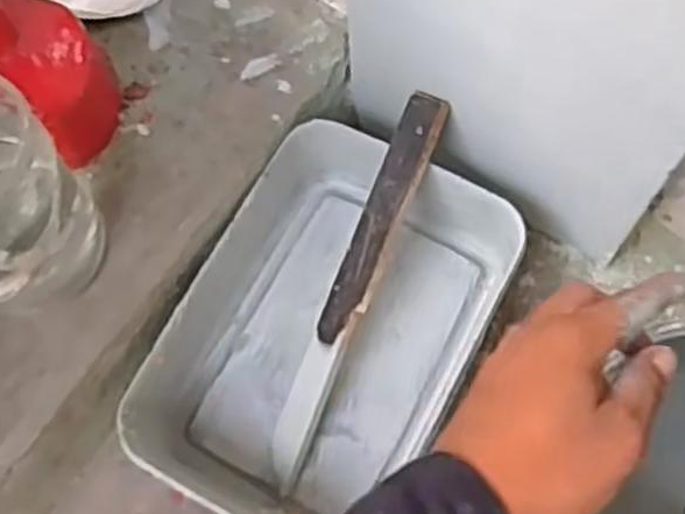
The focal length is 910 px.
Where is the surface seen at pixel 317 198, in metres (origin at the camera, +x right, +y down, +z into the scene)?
(-0.018, -0.048, 0.734)

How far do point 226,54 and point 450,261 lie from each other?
231mm

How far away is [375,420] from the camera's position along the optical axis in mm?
677

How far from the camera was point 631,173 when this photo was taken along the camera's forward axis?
55.6 centimetres

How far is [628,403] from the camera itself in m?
0.37

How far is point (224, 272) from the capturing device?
0.72 meters

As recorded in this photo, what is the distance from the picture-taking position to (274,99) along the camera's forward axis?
2.169ft

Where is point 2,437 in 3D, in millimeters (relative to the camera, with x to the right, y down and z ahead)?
(-211, 111, 594)

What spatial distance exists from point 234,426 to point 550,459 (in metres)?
0.36

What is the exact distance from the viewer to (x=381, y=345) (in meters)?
0.69

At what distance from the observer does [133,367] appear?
632 mm

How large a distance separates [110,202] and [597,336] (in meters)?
0.38

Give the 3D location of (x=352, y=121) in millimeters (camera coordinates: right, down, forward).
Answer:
(10, -112, 739)

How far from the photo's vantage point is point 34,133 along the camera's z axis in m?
0.50

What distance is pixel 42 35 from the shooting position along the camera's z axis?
59.4cm

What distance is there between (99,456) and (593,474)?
43.5 centimetres
